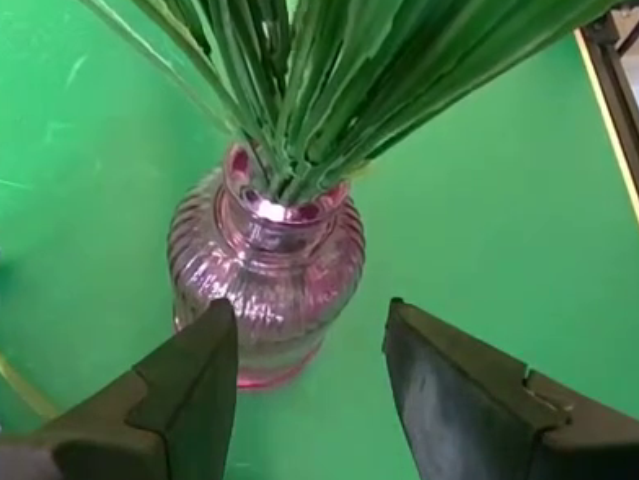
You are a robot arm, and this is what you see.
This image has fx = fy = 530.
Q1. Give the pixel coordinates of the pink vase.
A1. (266, 266)

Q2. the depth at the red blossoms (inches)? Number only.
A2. not in frame

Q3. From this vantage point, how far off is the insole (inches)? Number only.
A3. not visible

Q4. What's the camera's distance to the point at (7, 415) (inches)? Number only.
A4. 7.6

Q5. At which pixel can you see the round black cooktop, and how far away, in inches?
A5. not in the image

